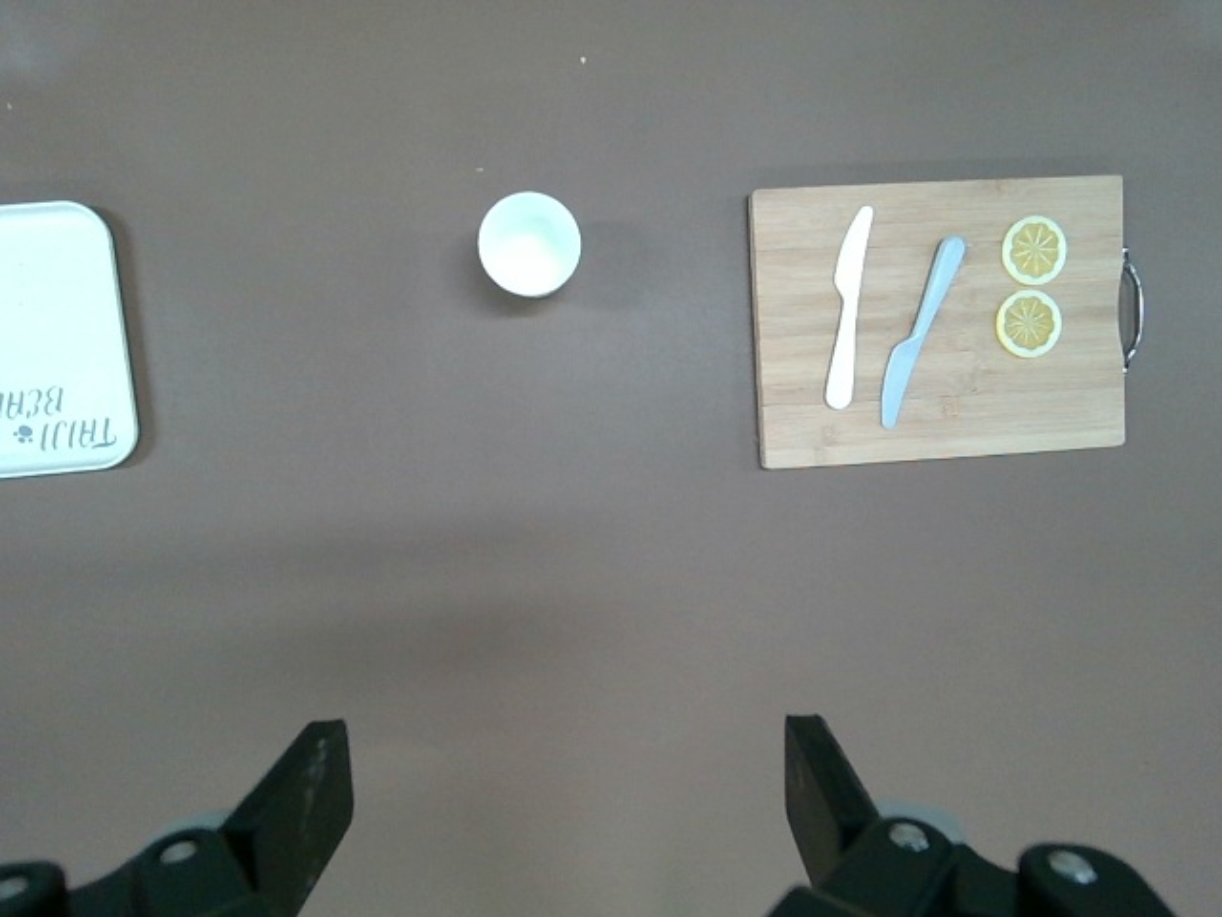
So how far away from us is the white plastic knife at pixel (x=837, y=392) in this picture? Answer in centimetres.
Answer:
63.9 centimetres
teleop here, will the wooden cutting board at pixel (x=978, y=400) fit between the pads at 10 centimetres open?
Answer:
No
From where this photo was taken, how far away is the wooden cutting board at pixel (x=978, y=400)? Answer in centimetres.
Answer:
64.8 centimetres
